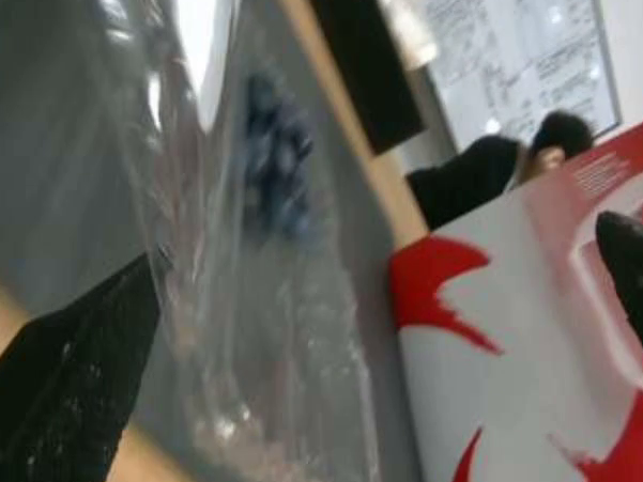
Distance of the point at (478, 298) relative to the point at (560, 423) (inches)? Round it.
4 in
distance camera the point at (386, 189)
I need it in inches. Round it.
27 in
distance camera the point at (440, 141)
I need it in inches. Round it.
124 in
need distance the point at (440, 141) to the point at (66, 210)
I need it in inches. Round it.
123 in
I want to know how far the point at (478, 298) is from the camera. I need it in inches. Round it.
17 in
